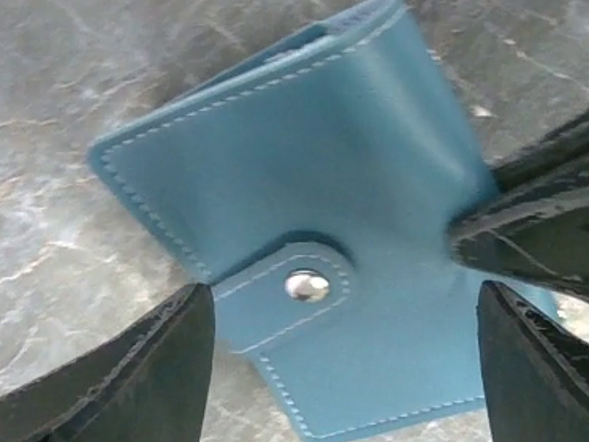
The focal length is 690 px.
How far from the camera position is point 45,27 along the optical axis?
0.178 metres

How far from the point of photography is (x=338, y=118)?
0.134 m

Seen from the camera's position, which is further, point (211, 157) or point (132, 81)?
point (132, 81)

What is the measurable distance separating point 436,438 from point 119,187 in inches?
4.68

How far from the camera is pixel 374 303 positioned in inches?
6.44

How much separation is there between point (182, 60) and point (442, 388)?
0.108 m

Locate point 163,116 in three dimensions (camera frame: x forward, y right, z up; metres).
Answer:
(0.139, -0.026, 0.021)

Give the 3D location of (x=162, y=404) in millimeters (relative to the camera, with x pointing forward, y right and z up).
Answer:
(110, -20, -29)

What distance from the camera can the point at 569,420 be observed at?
0.274 ft

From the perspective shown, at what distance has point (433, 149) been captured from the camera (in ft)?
0.446

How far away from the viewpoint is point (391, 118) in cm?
13.2

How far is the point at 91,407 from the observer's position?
0.086 meters

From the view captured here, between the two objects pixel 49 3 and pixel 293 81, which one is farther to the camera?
pixel 49 3

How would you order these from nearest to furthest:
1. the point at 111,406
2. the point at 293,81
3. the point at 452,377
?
the point at 111,406
the point at 293,81
the point at 452,377

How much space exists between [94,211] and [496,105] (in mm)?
113

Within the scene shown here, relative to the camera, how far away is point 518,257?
14.1 centimetres

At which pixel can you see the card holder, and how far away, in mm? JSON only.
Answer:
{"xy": [330, 181], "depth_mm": 144}
